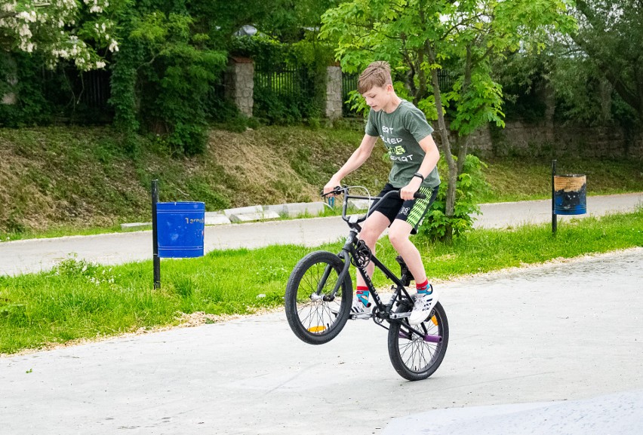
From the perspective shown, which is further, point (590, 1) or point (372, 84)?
point (590, 1)

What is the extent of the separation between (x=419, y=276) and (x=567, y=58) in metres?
26.7

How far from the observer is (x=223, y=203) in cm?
2275

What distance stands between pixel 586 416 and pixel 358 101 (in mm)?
8810

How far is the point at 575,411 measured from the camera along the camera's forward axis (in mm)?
5258

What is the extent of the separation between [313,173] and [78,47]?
8.71 meters

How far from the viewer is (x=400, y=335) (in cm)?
633

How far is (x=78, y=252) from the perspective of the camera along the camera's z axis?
14617 millimetres

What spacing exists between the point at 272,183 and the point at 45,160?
612 cm

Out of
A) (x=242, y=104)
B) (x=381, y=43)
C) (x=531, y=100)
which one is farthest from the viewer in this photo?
(x=531, y=100)

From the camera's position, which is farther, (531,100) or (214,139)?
(531,100)

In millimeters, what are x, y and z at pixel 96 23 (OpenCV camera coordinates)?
(-4755, -4094, 19609)

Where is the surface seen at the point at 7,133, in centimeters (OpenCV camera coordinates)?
(-720, -194, 2134)

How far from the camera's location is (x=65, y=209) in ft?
65.9

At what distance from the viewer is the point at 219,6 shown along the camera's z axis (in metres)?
24.2

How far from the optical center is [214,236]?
16828mm

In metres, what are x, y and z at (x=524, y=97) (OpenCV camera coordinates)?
(7.73, -4.56, 35.31)

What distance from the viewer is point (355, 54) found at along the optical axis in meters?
13.1

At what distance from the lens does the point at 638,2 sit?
1158 inches

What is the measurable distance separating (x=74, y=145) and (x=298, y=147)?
7263 millimetres

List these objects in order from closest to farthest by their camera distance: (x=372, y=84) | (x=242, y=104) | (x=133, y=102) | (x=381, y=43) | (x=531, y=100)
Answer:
(x=372, y=84)
(x=381, y=43)
(x=133, y=102)
(x=242, y=104)
(x=531, y=100)

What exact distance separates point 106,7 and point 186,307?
12.2m

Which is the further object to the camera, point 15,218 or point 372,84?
point 15,218
